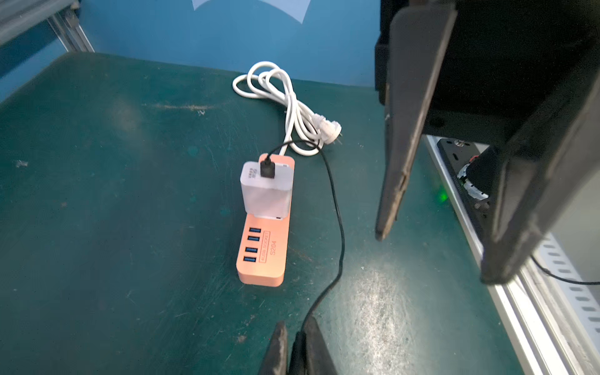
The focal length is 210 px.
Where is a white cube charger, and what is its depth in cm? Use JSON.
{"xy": [267, 193], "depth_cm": 20.5}
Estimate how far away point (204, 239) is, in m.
0.24
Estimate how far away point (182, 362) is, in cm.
18.5
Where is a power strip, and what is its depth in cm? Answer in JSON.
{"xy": [263, 245], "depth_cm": 21.9}
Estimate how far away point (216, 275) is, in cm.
22.4
